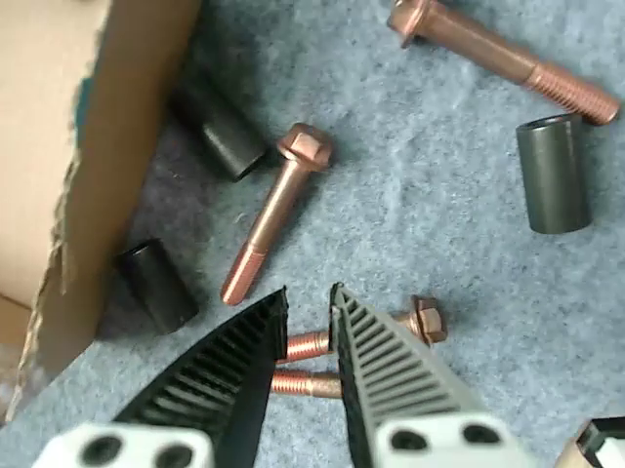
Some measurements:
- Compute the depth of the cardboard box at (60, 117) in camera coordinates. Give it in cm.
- 16.5 cm
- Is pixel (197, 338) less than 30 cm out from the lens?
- yes
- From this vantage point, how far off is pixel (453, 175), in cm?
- 15.2 cm
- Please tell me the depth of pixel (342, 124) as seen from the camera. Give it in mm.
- 152 mm
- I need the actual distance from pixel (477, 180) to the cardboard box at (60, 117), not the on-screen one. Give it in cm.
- 15.3 cm
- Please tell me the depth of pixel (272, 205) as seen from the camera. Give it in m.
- 0.155 m
